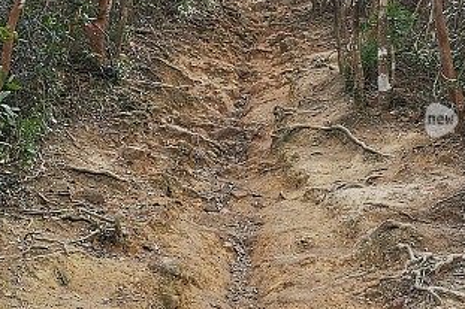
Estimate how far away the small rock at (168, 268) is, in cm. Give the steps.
Opposite edges: (154, 261), (188, 277)
Actual size ~ 29.7 cm
Size in pixels = sqrt((188 - 154)**2 + (277 - 261)**2) = 38 px
Focal length ~ 830 px
Distance from the camera = focal length * actual size / size in pixels = 830 * 29.7 / 38 = 648.7 cm
